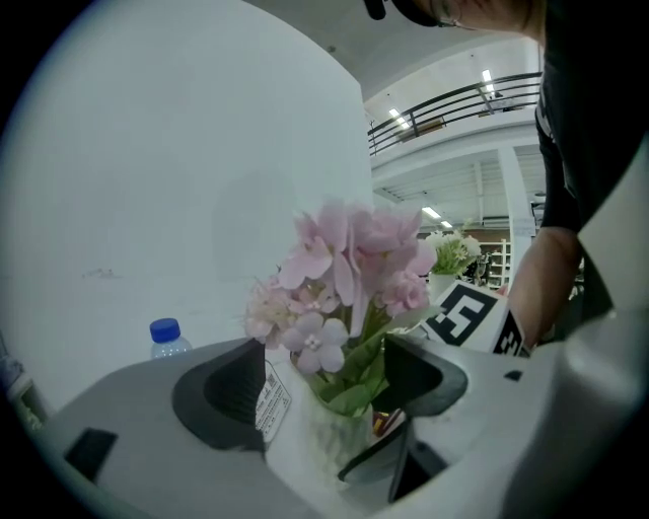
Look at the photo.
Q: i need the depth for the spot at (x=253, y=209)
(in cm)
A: Approx. 31.7cm.
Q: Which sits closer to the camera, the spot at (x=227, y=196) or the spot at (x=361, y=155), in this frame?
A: The spot at (x=227, y=196).
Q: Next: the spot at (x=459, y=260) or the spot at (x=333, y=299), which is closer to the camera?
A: The spot at (x=333, y=299).
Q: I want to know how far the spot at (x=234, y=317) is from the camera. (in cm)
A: Approx. 29.6cm.
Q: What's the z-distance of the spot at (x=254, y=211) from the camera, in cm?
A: Approx. 31.9cm.
